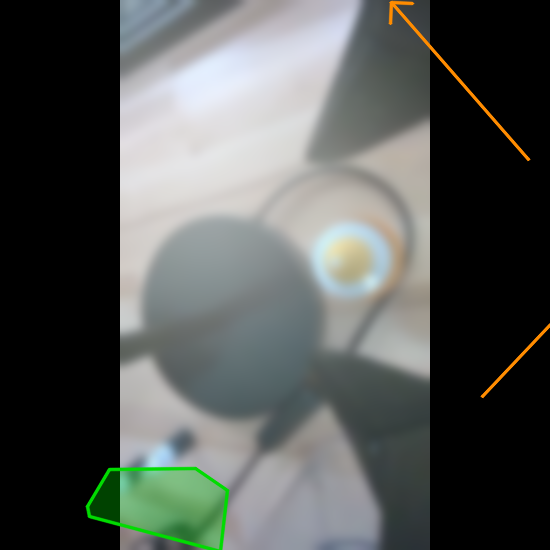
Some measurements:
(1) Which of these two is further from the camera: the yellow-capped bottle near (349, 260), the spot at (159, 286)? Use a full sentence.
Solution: Between the yellow-capped bottle near (349, 260) and the spot at (159, 286), the one lying at greater depth is the spot at (159, 286).
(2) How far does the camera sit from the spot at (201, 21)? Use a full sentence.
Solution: Relative to the camera, the spot at (201, 21) sits at a depth of 22.6cm.
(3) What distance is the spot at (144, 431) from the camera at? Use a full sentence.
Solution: From where the picture was taken, the spot at (144, 431) is about 28.3cm away.
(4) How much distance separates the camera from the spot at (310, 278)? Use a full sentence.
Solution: The camera depth at the spot at (310, 278) is 18.4cm.
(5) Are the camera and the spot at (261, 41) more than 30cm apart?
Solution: no
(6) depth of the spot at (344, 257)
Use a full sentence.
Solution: From the viewpoint of this photo, the spot at (344, 257) is 8.8cm away.
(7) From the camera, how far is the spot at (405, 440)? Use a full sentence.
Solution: The photo places the spot at (405, 440) at a depth of 5.6cm.
